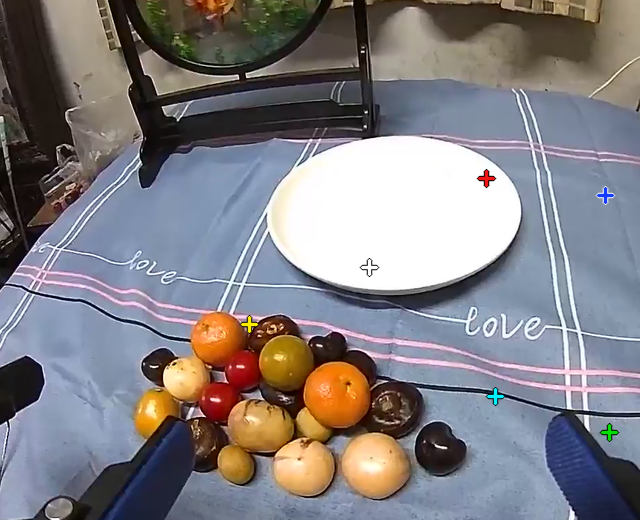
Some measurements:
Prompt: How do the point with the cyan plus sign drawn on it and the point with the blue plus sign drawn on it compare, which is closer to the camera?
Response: The point with the cyan plus sign drawn on it.

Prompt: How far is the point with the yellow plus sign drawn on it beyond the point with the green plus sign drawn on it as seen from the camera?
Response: 5.7 inches.

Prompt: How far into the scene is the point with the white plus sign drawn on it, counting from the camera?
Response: 15.4 inches.

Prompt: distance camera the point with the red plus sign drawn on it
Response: 17.0 inches.

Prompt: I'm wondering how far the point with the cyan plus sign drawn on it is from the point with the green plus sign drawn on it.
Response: 3.6 inches.

